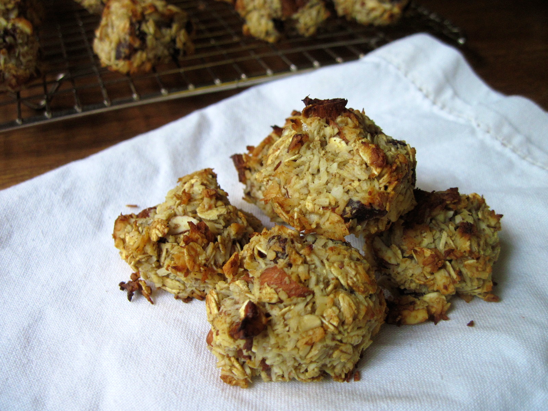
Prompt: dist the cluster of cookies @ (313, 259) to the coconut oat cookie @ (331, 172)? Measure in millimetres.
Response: 24

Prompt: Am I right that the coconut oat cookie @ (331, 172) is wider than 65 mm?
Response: No

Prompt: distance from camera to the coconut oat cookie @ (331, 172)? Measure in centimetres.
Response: 17.8

